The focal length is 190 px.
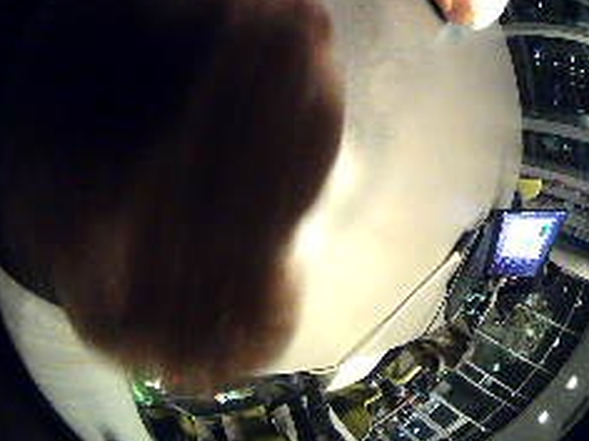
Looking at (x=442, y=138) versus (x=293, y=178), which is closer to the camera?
(x=293, y=178)

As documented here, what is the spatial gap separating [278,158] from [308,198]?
0.104ft

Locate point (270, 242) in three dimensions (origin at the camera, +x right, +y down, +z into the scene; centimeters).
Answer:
(-1.5, 1.4, 11.9)

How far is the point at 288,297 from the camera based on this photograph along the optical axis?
14.1 cm

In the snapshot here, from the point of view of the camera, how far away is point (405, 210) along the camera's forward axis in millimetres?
162

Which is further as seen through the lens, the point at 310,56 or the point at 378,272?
the point at 378,272

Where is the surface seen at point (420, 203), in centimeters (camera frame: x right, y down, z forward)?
(13.1, -1.5, 16.8)

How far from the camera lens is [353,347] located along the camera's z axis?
22.5 centimetres

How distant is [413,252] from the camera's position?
0.643ft

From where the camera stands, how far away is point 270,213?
11.2 cm

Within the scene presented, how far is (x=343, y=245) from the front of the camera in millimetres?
143

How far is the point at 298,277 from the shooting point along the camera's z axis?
0.137 meters

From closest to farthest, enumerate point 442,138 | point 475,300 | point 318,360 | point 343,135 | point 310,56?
1. point 310,56
2. point 343,135
3. point 442,138
4. point 318,360
5. point 475,300

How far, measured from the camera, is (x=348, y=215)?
13.5 cm

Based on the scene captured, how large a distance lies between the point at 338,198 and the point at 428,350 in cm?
169.0

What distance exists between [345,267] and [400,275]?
10.0 cm

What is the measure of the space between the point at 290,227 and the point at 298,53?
0.346 feet

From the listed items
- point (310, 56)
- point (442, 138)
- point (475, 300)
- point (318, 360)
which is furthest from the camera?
point (475, 300)

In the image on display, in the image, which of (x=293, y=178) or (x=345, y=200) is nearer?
(x=293, y=178)

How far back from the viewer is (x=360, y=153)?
0.119 meters

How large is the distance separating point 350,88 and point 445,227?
9.40 inches

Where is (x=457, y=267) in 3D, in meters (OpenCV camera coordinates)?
(0.342, 0.115, 0.305)

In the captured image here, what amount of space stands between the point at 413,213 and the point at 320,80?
0.152 meters
